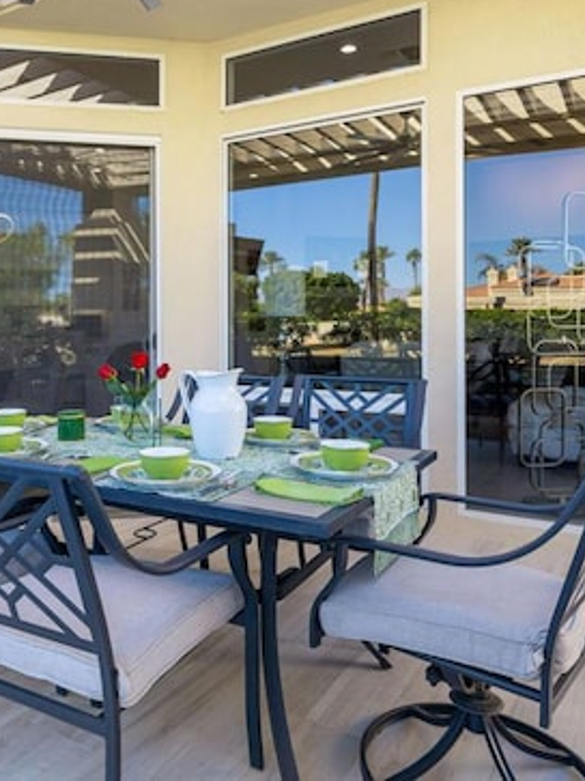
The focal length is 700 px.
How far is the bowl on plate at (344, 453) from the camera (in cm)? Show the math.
Edge pixels: (320, 454), (371, 454)
True size ~ 15.2 cm
Apparent size = 371 - 320 = 51 px
Distance from the camera = focal length * true size / apparent size = 700 * 15.2 / 51 = 208.6 cm
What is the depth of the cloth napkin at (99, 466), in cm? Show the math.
Edge pixels: (75, 462), (130, 460)
True size ~ 17.2 cm
Apparent size = sqrt((130 - 75)**2 + (462 - 460)**2) = 55 px
Distance from the camera = focal length * true size / apparent size = 700 * 17.2 / 55 = 218.9 cm
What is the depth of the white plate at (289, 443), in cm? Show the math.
Edge pixels: (244, 439), (320, 439)
True size ~ 28.1 cm
Apparent size = 320 - 244 = 76 px
Distance from the camera = focal length * true size / apparent size = 700 * 28.1 / 76 = 258.8 cm
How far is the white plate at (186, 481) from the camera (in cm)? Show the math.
Edge pixels: (108, 474), (220, 474)
True size ~ 32.2 cm
Apparent size = 220 - 108 = 112 px
Distance from the camera = focal length * true size / apparent size = 700 * 32.2 / 112 = 201.3 cm
